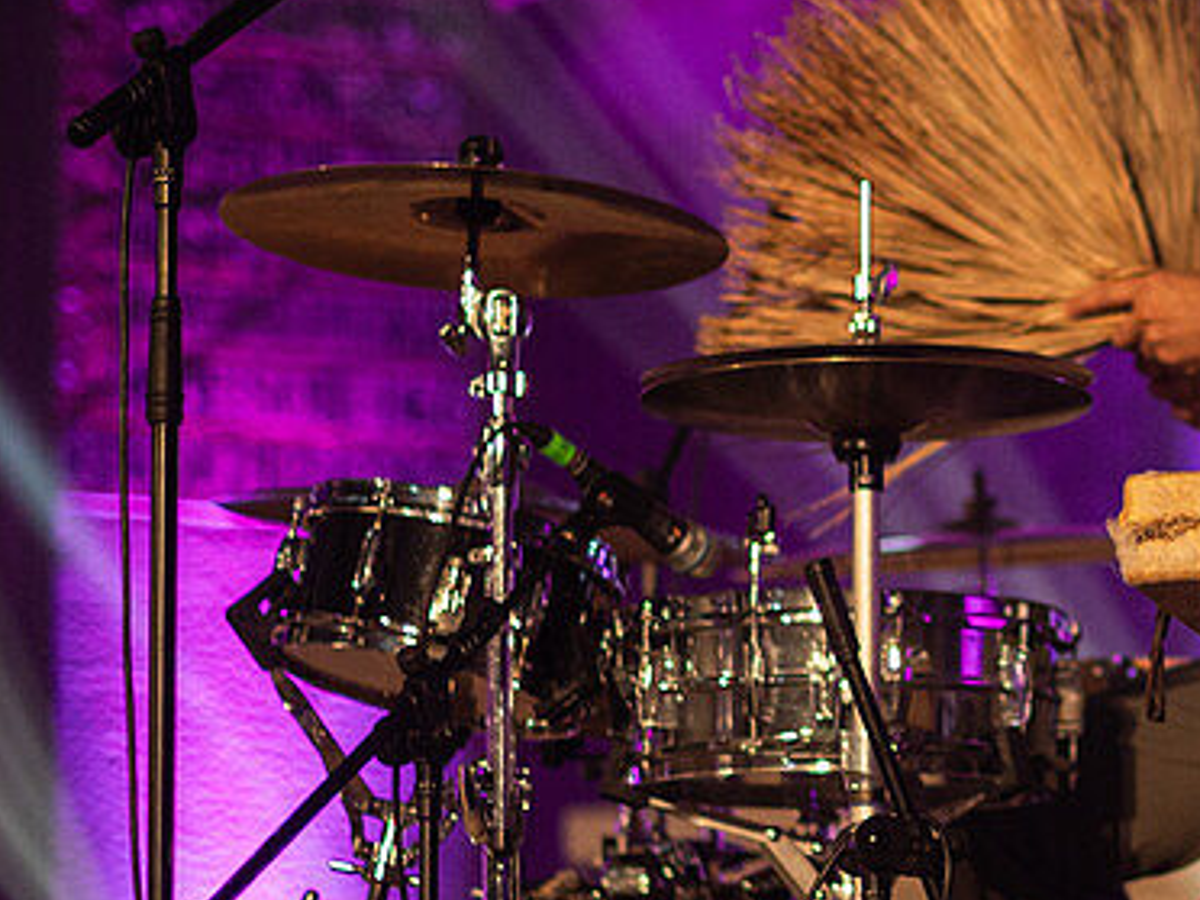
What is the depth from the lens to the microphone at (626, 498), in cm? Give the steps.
Edges: (523, 435), (730, 548)
True size across the view ≈ 25.5 cm
Size in pixels = √((730 - 523)² + (548 - 435)²) = 236 px
Focal length ≈ 3550 px
Distance from the camera = focal length · true size / size in pixels = 3550 · 25.5 / 236 = 383.6 cm
